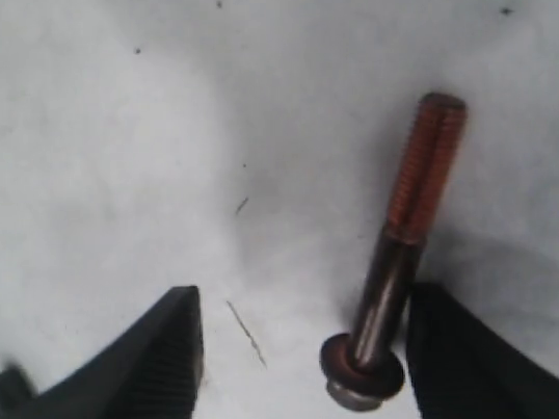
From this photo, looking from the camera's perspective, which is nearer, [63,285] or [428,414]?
[428,414]

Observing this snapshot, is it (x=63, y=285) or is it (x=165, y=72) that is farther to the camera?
(x=63, y=285)

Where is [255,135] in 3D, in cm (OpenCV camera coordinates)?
(-0.6, -1.7, 11.8)

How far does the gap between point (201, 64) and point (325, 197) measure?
0.136 feet

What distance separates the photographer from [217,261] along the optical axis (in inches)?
5.50

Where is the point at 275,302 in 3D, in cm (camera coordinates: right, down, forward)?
(-0.1, 2.4, 13.7)

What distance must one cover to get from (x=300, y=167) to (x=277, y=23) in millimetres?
32

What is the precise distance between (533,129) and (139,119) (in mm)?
91

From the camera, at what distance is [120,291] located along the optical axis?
0.16m

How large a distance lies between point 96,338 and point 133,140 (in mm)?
78

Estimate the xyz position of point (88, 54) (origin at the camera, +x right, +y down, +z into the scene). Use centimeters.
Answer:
(-4.7, -3.9, 12.9)

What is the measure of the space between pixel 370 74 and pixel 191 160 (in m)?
0.05

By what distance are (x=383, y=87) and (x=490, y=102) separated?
0.80 inches

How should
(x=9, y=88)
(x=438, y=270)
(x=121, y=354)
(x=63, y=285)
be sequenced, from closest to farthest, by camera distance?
(x=121, y=354), (x=438, y=270), (x=9, y=88), (x=63, y=285)

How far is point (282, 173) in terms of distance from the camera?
119mm

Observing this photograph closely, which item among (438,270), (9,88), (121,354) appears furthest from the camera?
(9,88)

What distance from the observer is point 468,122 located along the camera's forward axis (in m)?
0.10

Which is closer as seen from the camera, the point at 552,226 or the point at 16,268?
the point at 552,226

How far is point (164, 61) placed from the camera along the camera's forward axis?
0.12 m

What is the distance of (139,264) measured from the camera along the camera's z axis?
6.05 inches

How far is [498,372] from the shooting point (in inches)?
3.10

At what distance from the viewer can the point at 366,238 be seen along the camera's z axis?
11.7 centimetres

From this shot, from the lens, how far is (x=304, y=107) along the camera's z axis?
110 mm
